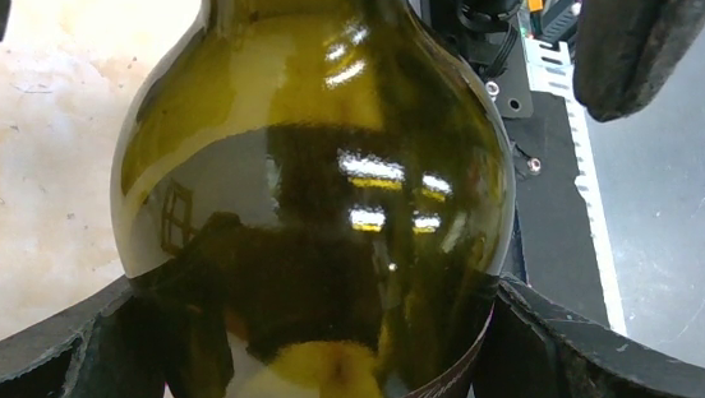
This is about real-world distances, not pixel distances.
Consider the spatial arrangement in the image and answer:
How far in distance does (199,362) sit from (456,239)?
4.7 centimetres

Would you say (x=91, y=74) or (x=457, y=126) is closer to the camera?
(x=457, y=126)

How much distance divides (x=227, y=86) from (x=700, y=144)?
43.4cm

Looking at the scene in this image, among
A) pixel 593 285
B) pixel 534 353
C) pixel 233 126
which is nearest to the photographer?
pixel 233 126

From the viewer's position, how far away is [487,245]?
92 millimetres

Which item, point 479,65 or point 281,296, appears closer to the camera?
point 281,296

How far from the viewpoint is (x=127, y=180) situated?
88 mm

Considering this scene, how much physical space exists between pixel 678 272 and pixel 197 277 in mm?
363

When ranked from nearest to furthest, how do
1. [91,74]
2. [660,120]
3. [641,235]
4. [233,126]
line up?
[233,126]
[91,74]
[641,235]
[660,120]

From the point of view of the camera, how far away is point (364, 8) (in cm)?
7.4

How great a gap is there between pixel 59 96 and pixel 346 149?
0.24 metres

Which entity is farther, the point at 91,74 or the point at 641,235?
the point at 641,235

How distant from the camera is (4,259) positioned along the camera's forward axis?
227 mm

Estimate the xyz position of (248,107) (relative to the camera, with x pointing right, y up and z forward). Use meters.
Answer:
(-0.014, 0.013, 0.075)

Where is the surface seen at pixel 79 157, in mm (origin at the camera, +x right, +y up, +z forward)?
(-130, 20, 254)

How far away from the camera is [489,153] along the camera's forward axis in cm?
9.1

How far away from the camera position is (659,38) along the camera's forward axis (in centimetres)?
6.2

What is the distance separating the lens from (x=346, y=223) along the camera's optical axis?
0.253 feet

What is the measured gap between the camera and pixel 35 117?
25.2 centimetres

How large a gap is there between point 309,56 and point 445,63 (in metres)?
0.03

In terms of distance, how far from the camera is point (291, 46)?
7.3 cm

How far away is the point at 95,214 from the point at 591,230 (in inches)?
11.15

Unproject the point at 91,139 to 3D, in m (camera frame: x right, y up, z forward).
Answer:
(-0.126, 0.029, 0.259)
